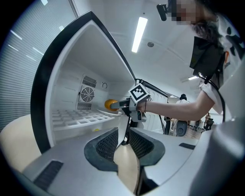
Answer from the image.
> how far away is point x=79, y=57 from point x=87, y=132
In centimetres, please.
41.3 cm
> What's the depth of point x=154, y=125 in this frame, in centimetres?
43.3 cm
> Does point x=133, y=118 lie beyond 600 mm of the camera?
nope
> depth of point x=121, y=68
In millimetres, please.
241 mm
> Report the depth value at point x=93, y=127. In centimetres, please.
35.8 cm
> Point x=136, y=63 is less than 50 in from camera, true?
nope
